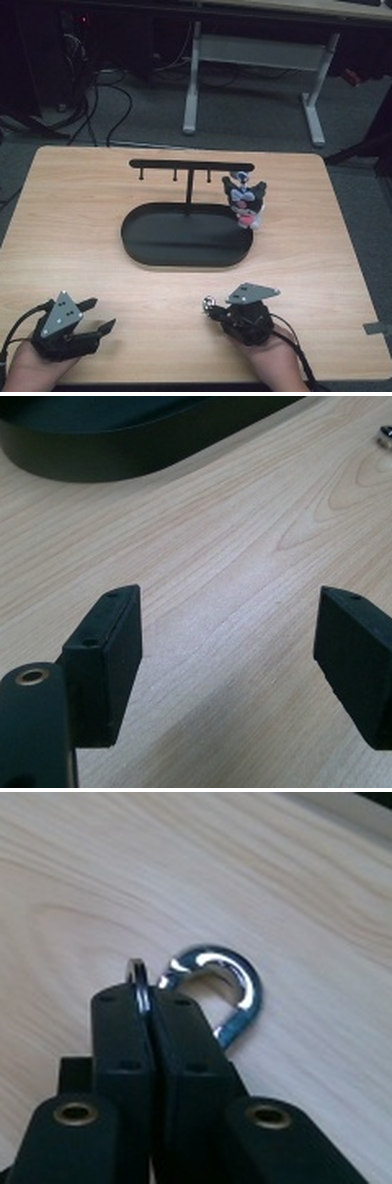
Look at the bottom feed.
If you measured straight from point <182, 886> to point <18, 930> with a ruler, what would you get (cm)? 4.6
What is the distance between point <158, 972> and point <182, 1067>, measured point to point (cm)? 5.2
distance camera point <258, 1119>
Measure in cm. 7.6
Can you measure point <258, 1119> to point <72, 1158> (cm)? 2.7
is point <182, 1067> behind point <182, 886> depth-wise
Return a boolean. false
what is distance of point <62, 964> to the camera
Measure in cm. 13.4
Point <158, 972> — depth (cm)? 12.7
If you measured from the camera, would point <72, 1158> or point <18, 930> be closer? point <72, 1158>
